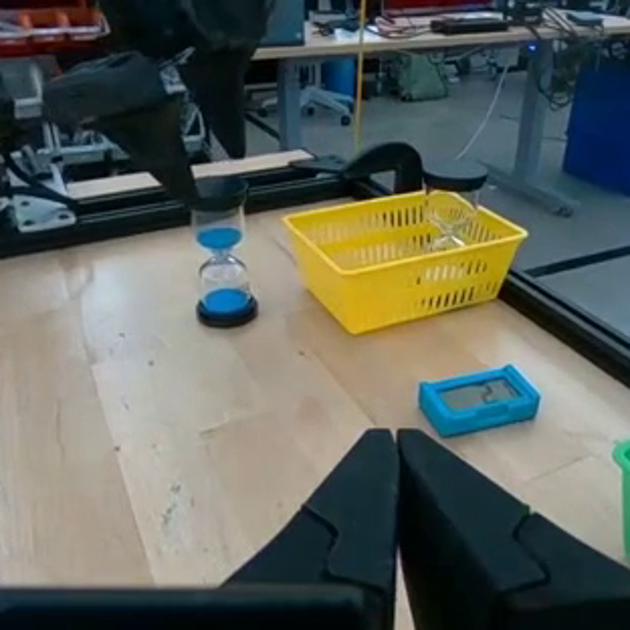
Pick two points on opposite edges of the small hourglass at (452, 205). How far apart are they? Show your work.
Physical span ≈ 3.9 cm
Edge pixels: (425, 205), (477, 205)
Span in the image = 477 − 425 = 52 px
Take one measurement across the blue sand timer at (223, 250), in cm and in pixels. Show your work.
Physical span ≈ 10.5 cm
Edge pixels: (220, 178), (227, 326)
Span in the image = √((227 − 220)² + (326 − 178)²) = 148 px
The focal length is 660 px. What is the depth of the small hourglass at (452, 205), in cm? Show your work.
Depth = focal length × physical span ÷ span in the image = 660 × 3.9 ÷ 52 = 49.5 cm
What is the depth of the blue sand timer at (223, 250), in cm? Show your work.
Depth = focal length × physical span ÷ span in the image = 660 × 10.5 ÷ 148 = 46.8 cm
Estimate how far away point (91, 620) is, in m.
0.035
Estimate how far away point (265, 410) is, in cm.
39.5
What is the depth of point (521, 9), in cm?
241.6
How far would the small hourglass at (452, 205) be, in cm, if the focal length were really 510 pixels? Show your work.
Depth = focal length × physical span ÷ span in the image = 510 × 3.9 ÷ 52 = 38.2 cm
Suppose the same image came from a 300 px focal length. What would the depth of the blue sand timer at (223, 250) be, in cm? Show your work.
Depth = focal length × physical span ÷ span in the image = 300 × 10.5 ÷ 148 = 21.3 cm
